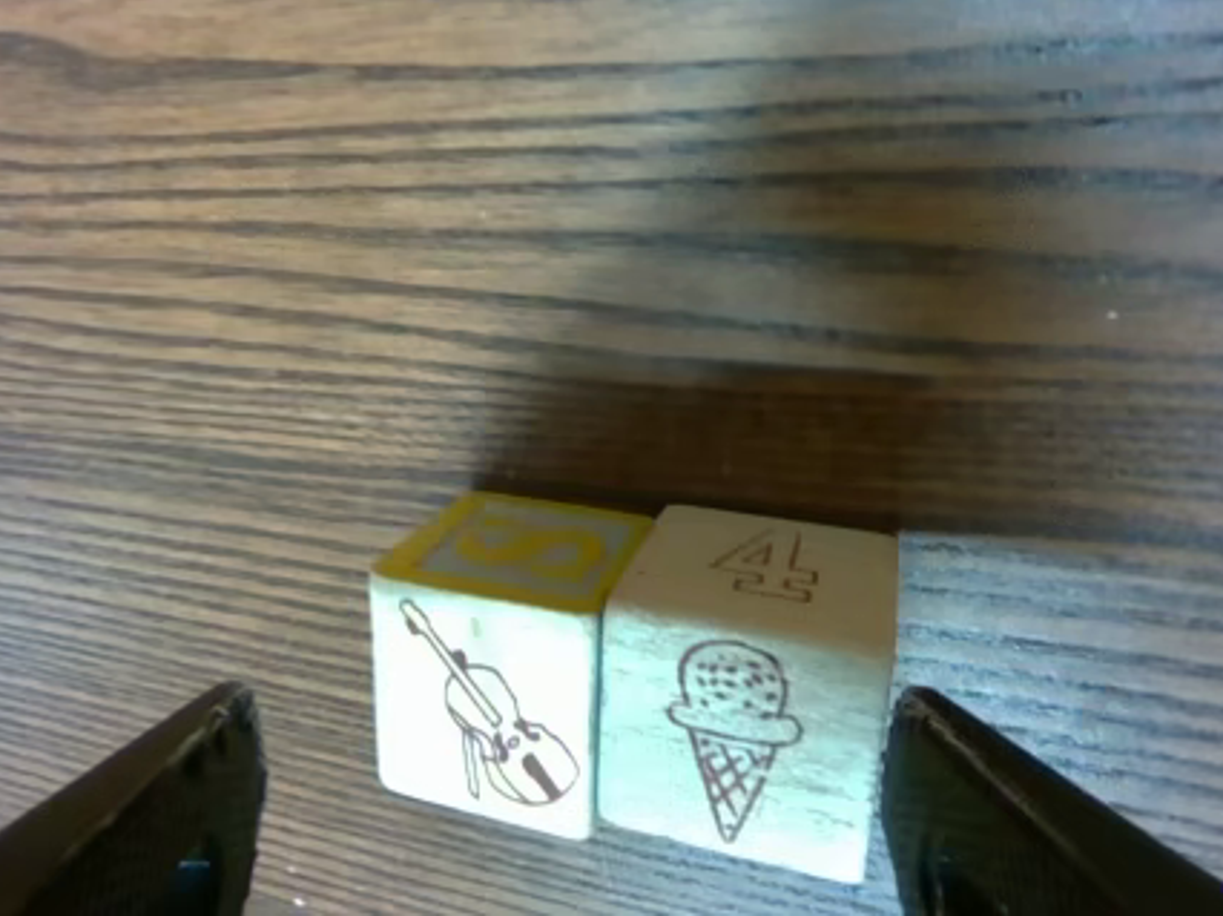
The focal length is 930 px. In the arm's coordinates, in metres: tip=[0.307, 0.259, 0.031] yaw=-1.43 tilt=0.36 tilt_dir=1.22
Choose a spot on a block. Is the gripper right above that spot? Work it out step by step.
Block: at (753, 604)
Where the gripper would land: (594, 688)
Offset right in the picture ≈ 0.017 m
Offset up in the picture ≈ 0.010 m
Picture right, in the arm's axes = (cos(yaw), sin(yaw)) = (cos(-1.43), sin(-1.43)) = (0.140, -0.990)
Picture up, in the arm's axes = (-sin(yaw), cos(yaw)) = (0.990, 0.140)
Move = offset right * picture right + offset up * picture up = 0.017 * (0.140, -0.990) + 0.010 * (0.990, 0.140) = (0.012, -0.015) m
Target = tip + move = (0.307, 0.259) + (0.012, -0.015) = (0.319, 0.244) m
Length of the move = sqrt(0.012^2 + (-0.015)^2) = 0.019 m
Lined up (within 0.02 m)? 0.019 < 0.02, so yes
